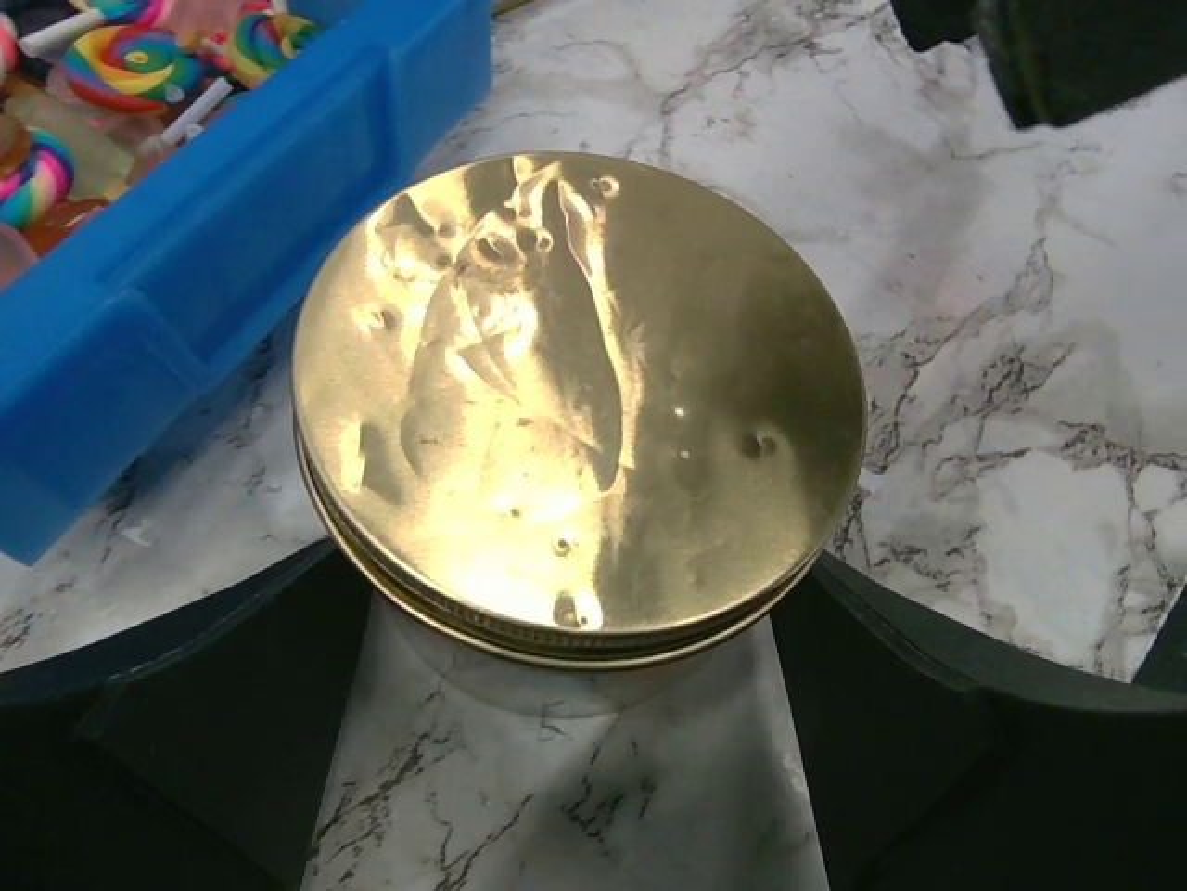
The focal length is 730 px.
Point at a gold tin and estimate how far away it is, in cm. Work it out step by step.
Position in the image: (579, 398)
Edges: (295, 412), (865, 412)
Size in the image = 865 - 295 = 570 px
Physical size ≈ 7.6 cm
Distance = focal length · physical size / size in the image = 730 · 7.6 / 570 = 9.7 cm
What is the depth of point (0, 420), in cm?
10.1
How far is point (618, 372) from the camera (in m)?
0.099
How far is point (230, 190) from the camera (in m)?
0.127
